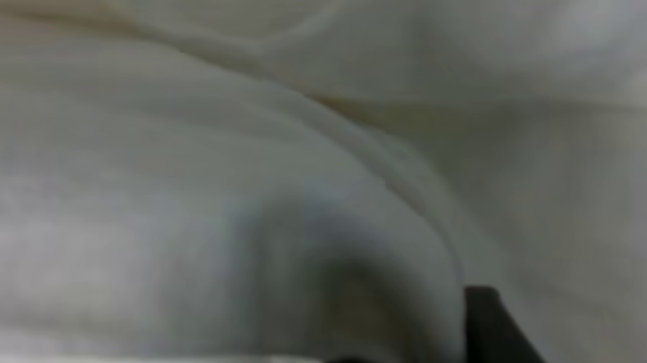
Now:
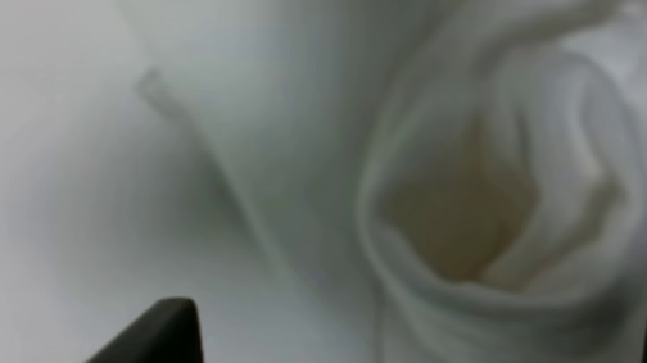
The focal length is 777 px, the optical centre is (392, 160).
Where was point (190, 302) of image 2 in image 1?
on the gripper
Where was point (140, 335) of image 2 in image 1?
on the gripper
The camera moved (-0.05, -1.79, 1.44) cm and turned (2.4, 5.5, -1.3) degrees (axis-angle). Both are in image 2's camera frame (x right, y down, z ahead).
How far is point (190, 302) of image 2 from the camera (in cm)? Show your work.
Match in image 1: it moves with the camera, so can't triangulate
Estimated depth ≈ 11.8 cm
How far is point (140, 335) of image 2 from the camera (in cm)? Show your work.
Match in image 1: it moves with the camera, so can't triangulate
Estimated depth ≈ 10.8 cm
